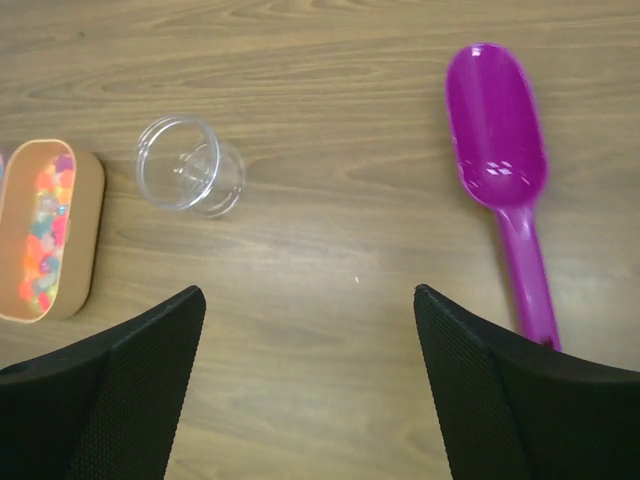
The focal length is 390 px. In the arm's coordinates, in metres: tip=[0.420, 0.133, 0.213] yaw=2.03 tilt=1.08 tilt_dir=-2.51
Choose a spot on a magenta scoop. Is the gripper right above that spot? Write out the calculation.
Magenta scoop: at (500, 130)
Going straight down, the gripper lands at: (386, 303)
Gap right in the picture ≈ 0.093 m
Gap up in the picture ≈ 0.118 m
Picture right, in the arm's axes = (cos(yaw), sin(yaw)) = (cos(2.03), sin(2.03)) = (-0.443, 0.896)
Picture up, in the arm's axes = (-sin(yaw), cos(yaw)) = (-0.896, -0.443)
Move = gap right × picture right + gap up × picture up = 0.093 × (-0.443, 0.896) + 0.118 × (-0.896, -0.443) = (-0.147, 0.031) m
Goal = tip + move = (0.420, 0.133) + (-0.147, 0.031) = (0.273, 0.164) m
Distance to move = √((-0.147)² + 0.031²) = 0.150 m
Lined up (within 0.02 m)? 0.150 ≥ 0.02, so no
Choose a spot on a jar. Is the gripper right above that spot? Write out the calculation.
Jar: at (190, 178)
Going straight down, the gripper lands at: (386, 303)
Gap right in the picture ≈ -0.194 m
Gap up in the picture ≈ 0.129 m
Picture right, in the arm's axes = (cos(yaw), sin(yaw)) = (cos(2.03), sin(2.03)) = (-0.443, 0.896)
Picture up, in the arm's axes = (-sin(yaw), cos(yaw)) = (-0.896, -0.443)
Move = gap right × picture right + gap up × picture up = -0.194 × (-0.443, 0.896) + 0.129 × (-0.896, -0.443) = (-0.030, -0.231) m
Goal = tip + move = (0.420, 0.133) + (-0.030, -0.231) = (0.390, -0.098) m
Distance to move = √((-0.030)² + (-0.231)²) = 0.233 m
Lined up (within 0.02 m)? 0.233 ≥ 0.02, so no
